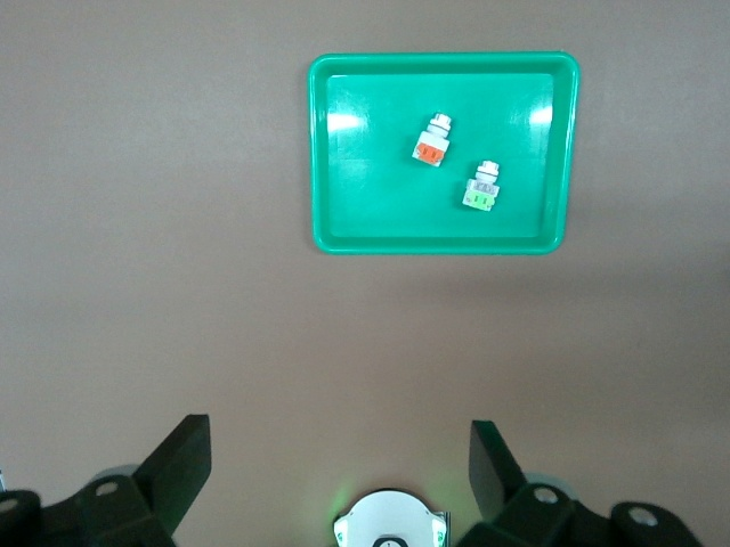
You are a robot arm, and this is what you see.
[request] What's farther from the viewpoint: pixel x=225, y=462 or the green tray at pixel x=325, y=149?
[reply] pixel x=225, y=462
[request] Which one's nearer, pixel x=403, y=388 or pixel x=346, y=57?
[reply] pixel x=346, y=57
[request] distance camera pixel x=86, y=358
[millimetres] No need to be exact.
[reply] around 681 mm
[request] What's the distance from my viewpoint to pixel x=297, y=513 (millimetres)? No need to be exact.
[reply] around 750 mm
